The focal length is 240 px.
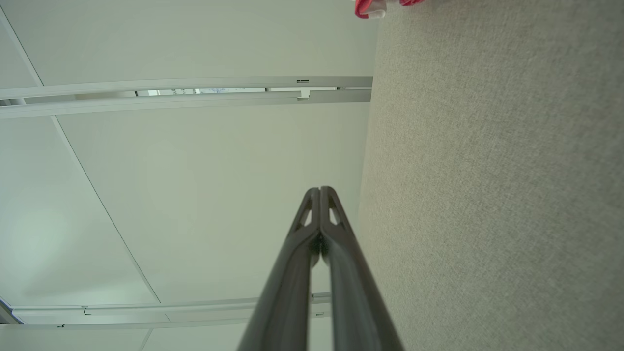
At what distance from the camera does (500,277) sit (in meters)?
0.17

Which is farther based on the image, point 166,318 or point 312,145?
point 166,318

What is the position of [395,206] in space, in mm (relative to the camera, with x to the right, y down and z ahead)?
(110, 40, 322)

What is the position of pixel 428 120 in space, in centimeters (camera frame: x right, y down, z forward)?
(11.3, -5.3, 23.4)

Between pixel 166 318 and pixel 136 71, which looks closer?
pixel 136 71

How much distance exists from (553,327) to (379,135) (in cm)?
28.7

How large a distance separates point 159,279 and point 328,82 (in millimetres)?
1108

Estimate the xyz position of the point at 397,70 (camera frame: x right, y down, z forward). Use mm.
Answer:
(106, -130, 301)

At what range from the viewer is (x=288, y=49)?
66.9cm

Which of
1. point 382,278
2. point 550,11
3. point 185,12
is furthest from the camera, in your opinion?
point 185,12

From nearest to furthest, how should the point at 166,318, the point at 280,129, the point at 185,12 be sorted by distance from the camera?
the point at 185,12, the point at 280,129, the point at 166,318

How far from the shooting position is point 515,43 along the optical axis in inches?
5.51

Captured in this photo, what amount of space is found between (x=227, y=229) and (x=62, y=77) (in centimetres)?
69.0

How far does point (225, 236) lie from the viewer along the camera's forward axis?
98.6 cm

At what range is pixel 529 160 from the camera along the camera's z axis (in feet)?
0.45

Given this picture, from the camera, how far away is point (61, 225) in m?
0.90

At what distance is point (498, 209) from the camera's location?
162 millimetres

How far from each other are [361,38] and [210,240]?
0.90m

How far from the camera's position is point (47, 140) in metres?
0.73

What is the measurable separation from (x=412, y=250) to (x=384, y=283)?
13.4 cm

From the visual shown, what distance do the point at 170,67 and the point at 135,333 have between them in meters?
1.31

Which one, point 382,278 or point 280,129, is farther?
point 280,129

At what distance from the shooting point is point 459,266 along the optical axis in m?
0.20
